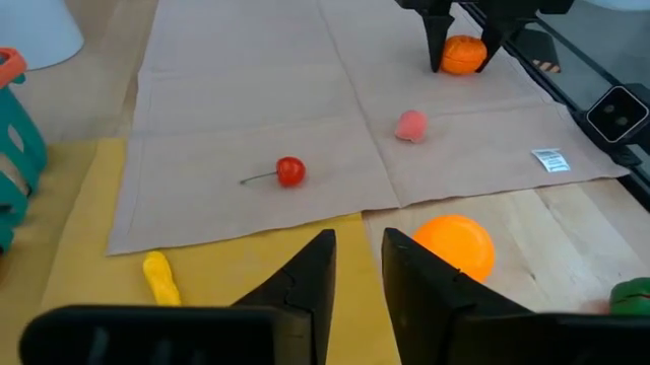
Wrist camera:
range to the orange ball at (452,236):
21.3 centimeters.
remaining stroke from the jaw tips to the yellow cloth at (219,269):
10.3 centimeters.
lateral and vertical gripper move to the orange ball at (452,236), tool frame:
Right: 7.0 centimeters / down: 4.8 centimeters.
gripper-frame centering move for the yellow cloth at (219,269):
Left: 8.8 centimeters / down: 8.1 centimeters.
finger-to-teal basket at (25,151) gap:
27.8 centimeters.
